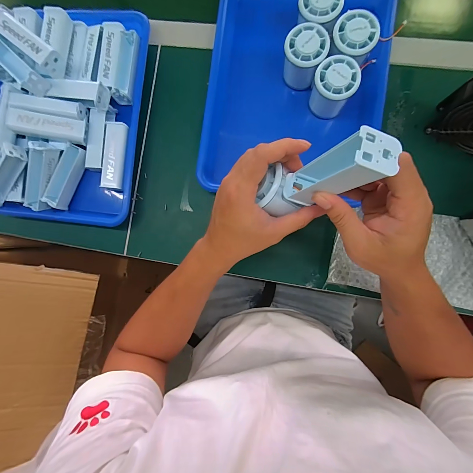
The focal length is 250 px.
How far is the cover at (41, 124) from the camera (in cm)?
37.0
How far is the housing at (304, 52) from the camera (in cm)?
35.1
